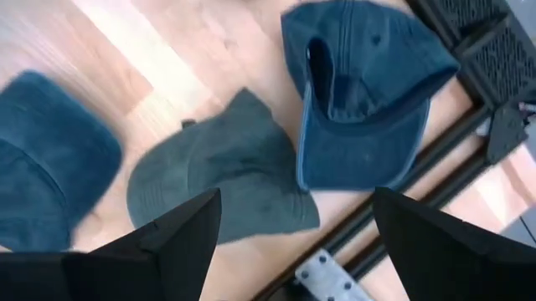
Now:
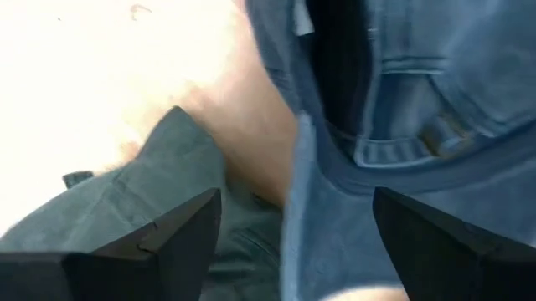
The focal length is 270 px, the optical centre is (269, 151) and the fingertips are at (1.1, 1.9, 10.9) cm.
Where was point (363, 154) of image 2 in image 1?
[331, 113]
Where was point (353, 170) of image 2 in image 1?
[327, 118]
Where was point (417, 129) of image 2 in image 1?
[357, 101]
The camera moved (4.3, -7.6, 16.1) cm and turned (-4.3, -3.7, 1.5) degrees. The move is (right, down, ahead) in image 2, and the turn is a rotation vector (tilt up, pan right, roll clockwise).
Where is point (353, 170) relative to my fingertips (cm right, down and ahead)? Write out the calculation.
Match in image 1: (327, 118)
Lens distortion: small
With the camera's turn undone = (327, 118) rotated by (4.3, 3.7, -1.5) degrees = (345, 95)
Disparity in y = 95 - 170 = -75 px
Pixels from centre = 95 - 151 = -56 px
Depth = (focal length * move down - pixels from centre * move ahead) / disparity = (270 * (-7.6) - (-56) * 16.1) / (-75) = (-2052 - (-901.6)) / (-75) = -1150.4 / (-75) = 15.3 cm
Right of the camera = (x - centre x) * depth / focal length = (353 - 269) * 15.3 / 270 = 4.8 cm
Down from the camera = (y - centre y) * depth / focal length = (170 - 151) * 15.3 / 270 = 1.1 cm
From the fingertips = (right, down, depth) - fingertips = (4.8, 1.1, 15.3) - (1.1, 1.9, 10.9) = (3.7, -0.8, 4.4) cm
Between the fingers? no
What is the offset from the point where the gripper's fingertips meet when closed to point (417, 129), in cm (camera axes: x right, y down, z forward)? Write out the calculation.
Match in image 1: (357, 101)
Lens distortion: small
With the camera's turn undone = (357, 101) rotated by (4.3, 3.7, -1.5) degrees = (377, 76)
Disparity in y = 76 - 129 = -53 px
Pixels from centre = 76 - 151 = -75 px
Depth = (focal length * move down - pixels from centre * move ahead) / disparity = (270 * (-7.6) - (-75) * 16.1) / (-53) = (-2052 - (-1207.5)) / (-53) = -844.5 / (-53) = 15.9 cm
Right of the camera = (x - centre x) * depth / focal length = (417 - 269) * 15.9 / 270 = 8.7 cm
Down from the camera = (y - centre y) * depth / focal length = (129 - 151) * 15.9 / 270 = -1.3 cm
From the fingertips = (right, down, depth) - fingertips = (8.7, -1.3, 15.9) - (1.1, 1.9, 10.9) = (7.6, -3.2, 5.0) cm
Between the fingers? no
